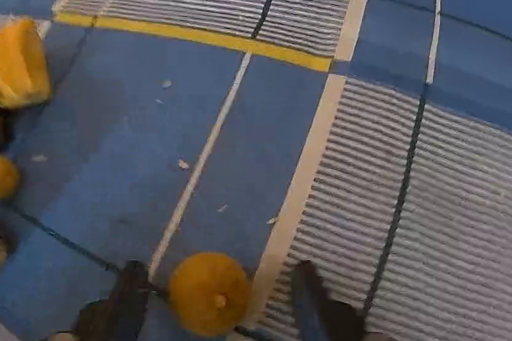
To fit around the small yellow fruit, the fingers should spread 0.03 m.
The small yellow fruit is at a depth of 0.11 m.
